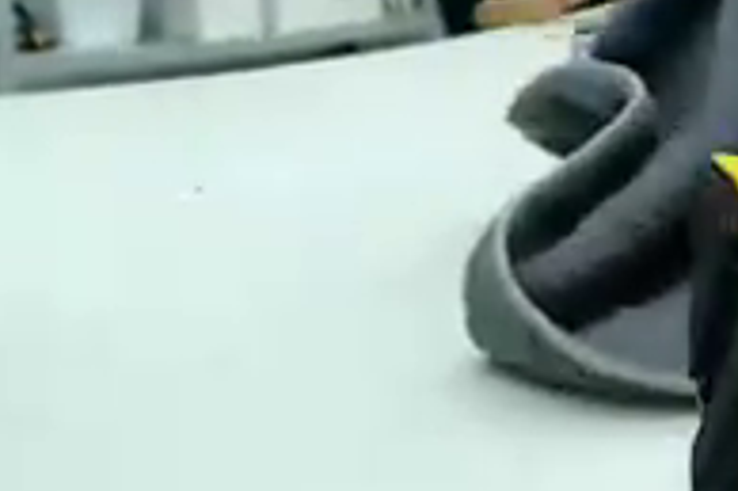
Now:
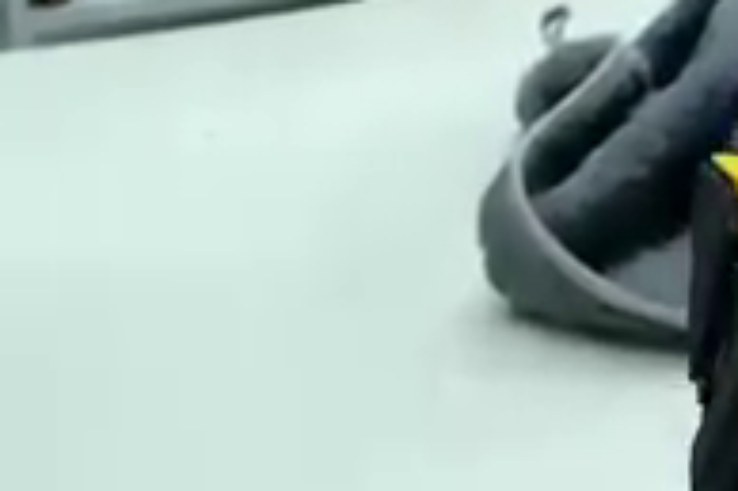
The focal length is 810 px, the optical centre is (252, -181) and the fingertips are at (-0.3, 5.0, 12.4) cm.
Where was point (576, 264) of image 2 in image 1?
[551, 327]
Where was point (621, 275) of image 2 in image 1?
[596, 335]
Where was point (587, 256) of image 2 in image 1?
[563, 318]
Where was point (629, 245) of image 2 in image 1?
[606, 304]
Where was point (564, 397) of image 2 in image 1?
[546, 446]
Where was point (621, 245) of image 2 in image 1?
[598, 304]
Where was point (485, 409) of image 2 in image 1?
[469, 453]
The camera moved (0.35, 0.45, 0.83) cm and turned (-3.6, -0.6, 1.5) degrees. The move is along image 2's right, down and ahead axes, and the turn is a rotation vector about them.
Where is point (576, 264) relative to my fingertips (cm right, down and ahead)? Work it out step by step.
Same point in image 1: (551, 327)
Lens distortion: too large to triangulate
Depth by eye: about 19.4 cm
Right of the camera: about 9.3 cm
Down from the camera: about 12.8 cm
From the fingertips = (right, down, depth) - fingertips = (9.3, 12.8, 19.4) - (-0.3, 5.0, 12.4) = (9.6, 7.8, 7.0) cm
Between the fingers? no
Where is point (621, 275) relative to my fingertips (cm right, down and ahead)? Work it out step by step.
Same point in image 1: (596, 335)
Lens distortion: too large to triangulate
Depth by eye: about 21.5 cm
Right of the camera: about 12.2 cm
Down from the camera: about 15.0 cm
From the fingertips = (right, down, depth) - fingertips = (12.2, 15.0, 21.5) - (-0.3, 5.0, 12.4) = (12.5, 10.0, 9.1) cm
Between the fingers? no
